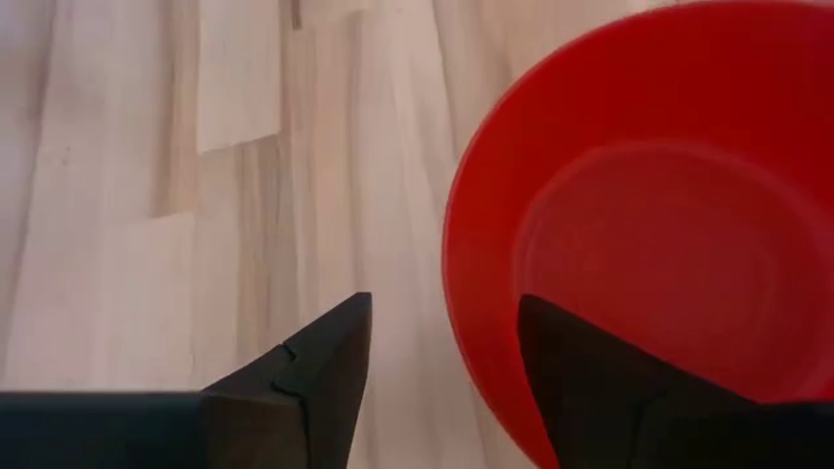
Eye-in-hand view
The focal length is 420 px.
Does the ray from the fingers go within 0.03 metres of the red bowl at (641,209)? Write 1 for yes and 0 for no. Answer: 0
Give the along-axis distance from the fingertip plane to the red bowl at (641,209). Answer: Approximately 32 millimetres
